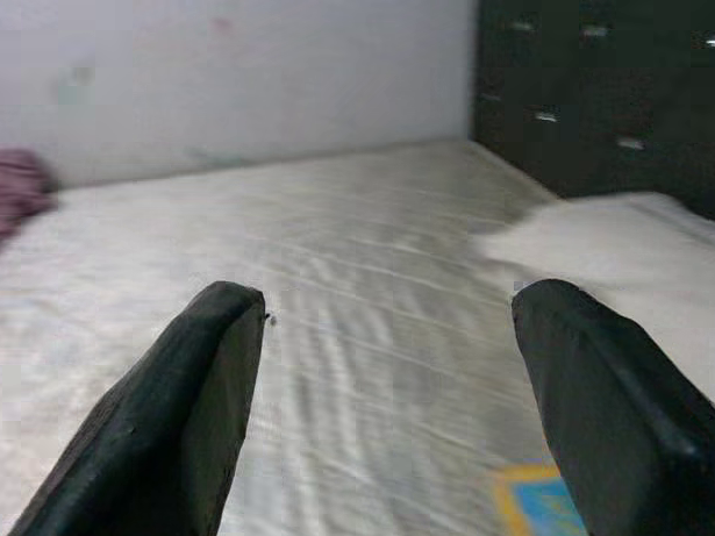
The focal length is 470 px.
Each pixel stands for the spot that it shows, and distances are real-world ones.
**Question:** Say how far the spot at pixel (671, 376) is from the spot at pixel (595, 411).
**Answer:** 0.5 inches.

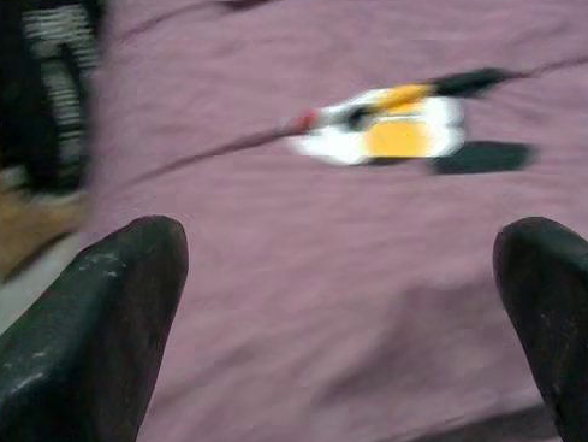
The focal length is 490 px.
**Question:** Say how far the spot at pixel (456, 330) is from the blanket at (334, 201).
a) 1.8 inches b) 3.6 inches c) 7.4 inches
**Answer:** b

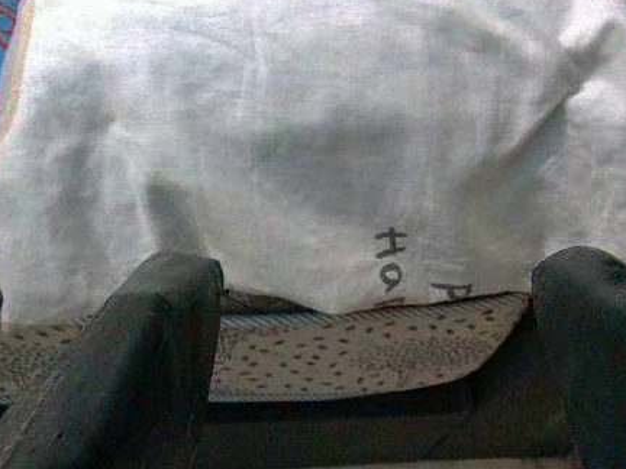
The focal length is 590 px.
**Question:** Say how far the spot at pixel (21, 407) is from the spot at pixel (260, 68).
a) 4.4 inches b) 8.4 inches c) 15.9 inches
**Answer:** b

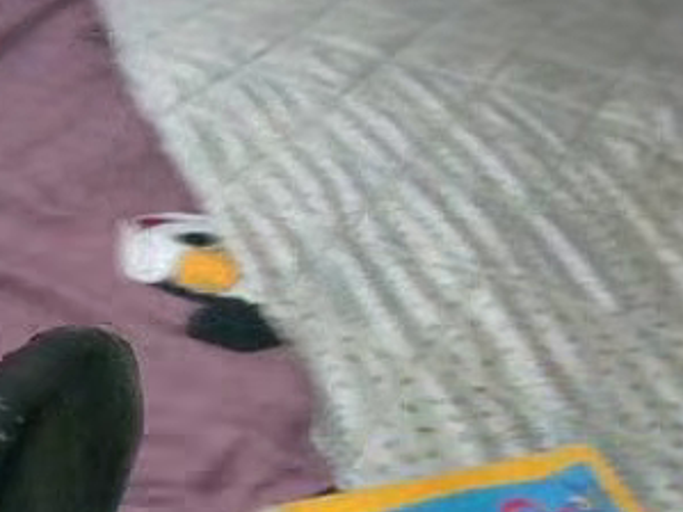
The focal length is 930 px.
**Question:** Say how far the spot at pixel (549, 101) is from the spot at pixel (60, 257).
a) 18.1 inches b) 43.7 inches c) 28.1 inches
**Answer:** a

